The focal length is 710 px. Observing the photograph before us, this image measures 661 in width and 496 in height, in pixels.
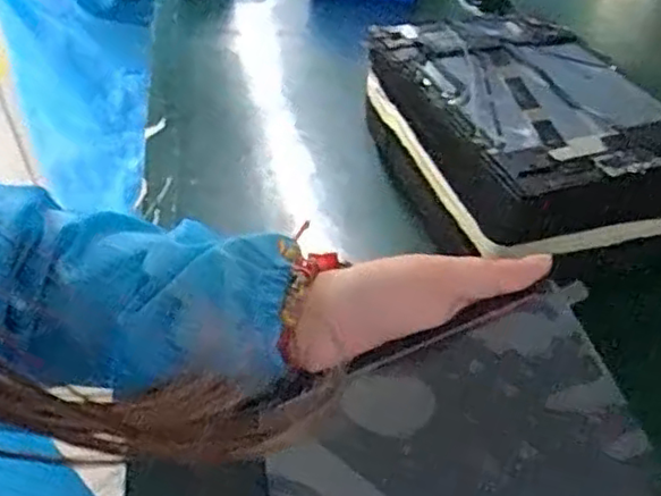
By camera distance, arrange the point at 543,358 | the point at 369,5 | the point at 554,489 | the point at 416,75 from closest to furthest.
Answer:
the point at 554,489, the point at 543,358, the point at 416,75, the point at 369,5

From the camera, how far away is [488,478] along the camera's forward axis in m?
0.271

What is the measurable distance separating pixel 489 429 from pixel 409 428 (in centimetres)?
3.5

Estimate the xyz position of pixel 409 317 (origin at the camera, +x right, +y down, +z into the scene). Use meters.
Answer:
(0.037, 0.033, 0.331)

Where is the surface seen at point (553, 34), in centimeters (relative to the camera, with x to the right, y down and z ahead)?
(16.9, -16.1, 53.5)

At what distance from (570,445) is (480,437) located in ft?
0.122

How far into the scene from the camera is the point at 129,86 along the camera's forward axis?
3.578 ft

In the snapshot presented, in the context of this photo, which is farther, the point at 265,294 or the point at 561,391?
the point at 265,294

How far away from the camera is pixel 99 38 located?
41.68 inches

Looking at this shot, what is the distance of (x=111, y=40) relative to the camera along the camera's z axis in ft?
3.486

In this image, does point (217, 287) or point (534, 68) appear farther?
point (534, 68)

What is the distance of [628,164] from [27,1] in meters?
0.930

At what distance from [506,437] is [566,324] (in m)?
0.058

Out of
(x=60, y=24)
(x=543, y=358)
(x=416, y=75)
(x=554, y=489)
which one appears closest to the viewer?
(x=554, y=489)

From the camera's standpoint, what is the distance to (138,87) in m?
1.090

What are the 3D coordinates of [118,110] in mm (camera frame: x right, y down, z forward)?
(-314, -203, 1110)

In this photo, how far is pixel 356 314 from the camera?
0.337 metres

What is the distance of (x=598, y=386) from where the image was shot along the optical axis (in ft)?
0.901

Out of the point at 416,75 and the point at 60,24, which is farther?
the point at 60,24

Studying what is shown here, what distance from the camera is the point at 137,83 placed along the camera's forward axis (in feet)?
3.569

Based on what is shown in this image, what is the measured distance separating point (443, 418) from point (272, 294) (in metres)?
0.103

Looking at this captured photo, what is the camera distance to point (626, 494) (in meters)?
0.243

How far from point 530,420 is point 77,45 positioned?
3.190ft
